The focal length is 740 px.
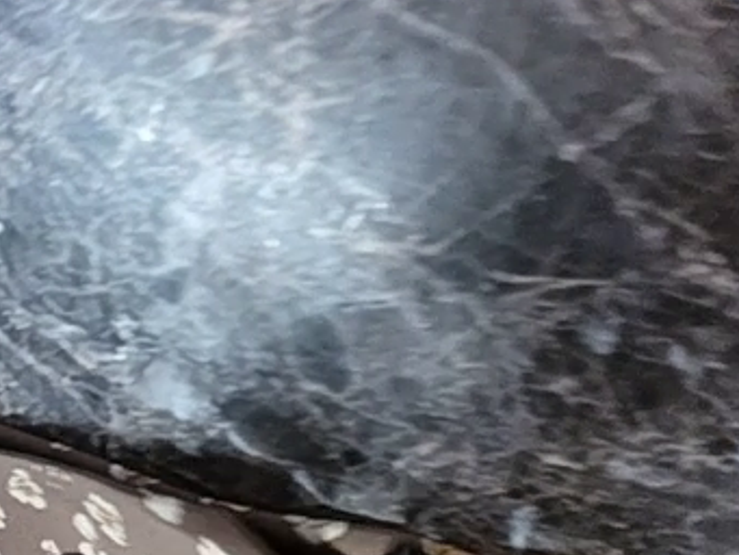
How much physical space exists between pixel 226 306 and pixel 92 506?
0.059m

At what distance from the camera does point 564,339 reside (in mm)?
75

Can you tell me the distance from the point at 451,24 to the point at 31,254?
2.88 inches

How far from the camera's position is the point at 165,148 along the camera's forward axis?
8.4 cm

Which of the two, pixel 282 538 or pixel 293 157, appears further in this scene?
pixel 282 538

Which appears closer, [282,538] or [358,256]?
[358,256]

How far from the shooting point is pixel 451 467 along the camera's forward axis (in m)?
0.089

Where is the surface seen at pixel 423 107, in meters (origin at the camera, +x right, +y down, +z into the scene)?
(0.005, -0.016, 0.070)

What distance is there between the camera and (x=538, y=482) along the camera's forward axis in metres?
0.085

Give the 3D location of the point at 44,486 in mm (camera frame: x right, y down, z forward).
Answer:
(-61, 42, 130)

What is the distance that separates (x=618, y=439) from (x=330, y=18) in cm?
5.4

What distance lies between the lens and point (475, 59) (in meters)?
0.065

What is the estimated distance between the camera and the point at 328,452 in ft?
0.317

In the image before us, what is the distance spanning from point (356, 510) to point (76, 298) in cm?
5.1

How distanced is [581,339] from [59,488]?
0.100 meters

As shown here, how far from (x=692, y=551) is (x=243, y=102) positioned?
0.243 feet

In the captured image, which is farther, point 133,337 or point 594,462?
point 133,337

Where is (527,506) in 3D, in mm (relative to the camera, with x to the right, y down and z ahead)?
(20, 28, 87)

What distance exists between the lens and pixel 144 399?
0.355ft

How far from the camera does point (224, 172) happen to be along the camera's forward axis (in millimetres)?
82

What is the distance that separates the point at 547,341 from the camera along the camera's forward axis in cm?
7.6
